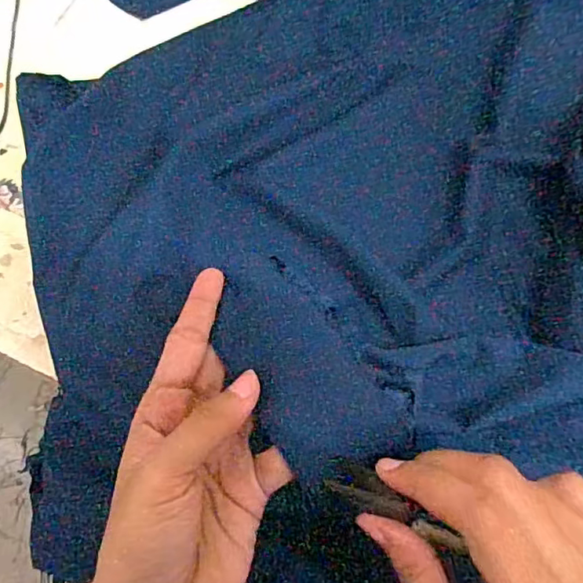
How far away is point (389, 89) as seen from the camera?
0.486 m

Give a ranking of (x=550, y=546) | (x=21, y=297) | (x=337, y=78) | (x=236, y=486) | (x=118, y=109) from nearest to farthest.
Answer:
(x=550, y=546), (x=236, y=486), (x=21, y=297), (x=118, y=109), (x=337, y=78)

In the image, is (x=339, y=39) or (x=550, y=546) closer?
(x=550, y=546)

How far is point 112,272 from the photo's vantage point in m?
0.398

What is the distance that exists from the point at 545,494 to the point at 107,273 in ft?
0.995

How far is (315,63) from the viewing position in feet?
1.597

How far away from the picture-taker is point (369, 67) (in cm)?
49.0

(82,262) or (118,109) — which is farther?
(118,109)

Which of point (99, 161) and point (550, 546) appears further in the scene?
point (99, 161)

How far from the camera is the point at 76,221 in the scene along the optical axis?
391 mm

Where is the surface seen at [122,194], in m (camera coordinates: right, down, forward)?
(-0.138, -0.077, 0.416)

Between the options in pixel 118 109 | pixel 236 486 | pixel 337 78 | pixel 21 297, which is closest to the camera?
pixel 236 486

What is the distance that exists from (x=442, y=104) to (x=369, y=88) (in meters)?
0.062

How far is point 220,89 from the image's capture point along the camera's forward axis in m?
0.472

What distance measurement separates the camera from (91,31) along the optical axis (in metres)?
0.485

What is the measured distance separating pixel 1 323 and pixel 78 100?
0.196 metres

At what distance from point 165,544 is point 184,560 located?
1.1cm

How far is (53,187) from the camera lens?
38.9cm

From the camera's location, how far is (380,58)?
1.615ft

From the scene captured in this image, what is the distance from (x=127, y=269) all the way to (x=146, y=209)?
0.053m

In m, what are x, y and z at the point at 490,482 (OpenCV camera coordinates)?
(0.071, 0.071, 0.219)

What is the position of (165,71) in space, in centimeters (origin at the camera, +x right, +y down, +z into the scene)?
(-11.6, -19.6, 46.7)

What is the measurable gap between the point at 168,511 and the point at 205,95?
364 mm
